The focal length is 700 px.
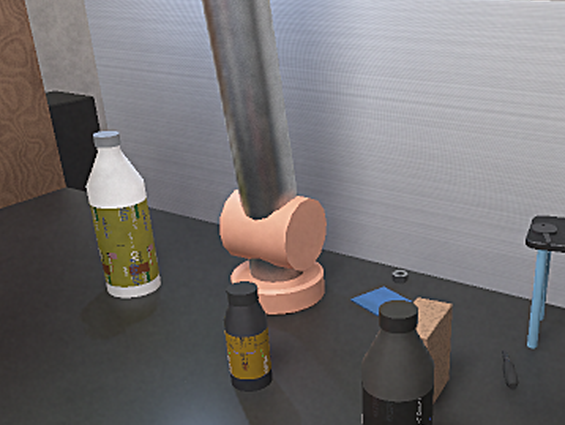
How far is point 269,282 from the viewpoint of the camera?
869 millimetres

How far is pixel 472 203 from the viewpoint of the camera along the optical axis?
3.292 feet

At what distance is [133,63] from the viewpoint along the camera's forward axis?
135.4 centimetres

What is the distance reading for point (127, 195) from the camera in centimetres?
89.2

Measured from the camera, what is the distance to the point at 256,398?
698mm

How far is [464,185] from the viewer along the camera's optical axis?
1.003 m

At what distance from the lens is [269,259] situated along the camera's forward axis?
851 mm

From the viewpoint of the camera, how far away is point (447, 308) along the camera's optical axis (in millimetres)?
660

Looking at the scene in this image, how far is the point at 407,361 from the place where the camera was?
512mm

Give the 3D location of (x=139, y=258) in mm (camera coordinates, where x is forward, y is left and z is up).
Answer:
(921, 179, -60)

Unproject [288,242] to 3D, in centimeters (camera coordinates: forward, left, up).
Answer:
(82.2, -0.7, -3.6)

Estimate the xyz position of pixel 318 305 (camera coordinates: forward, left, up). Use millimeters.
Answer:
(876, -45, -117)
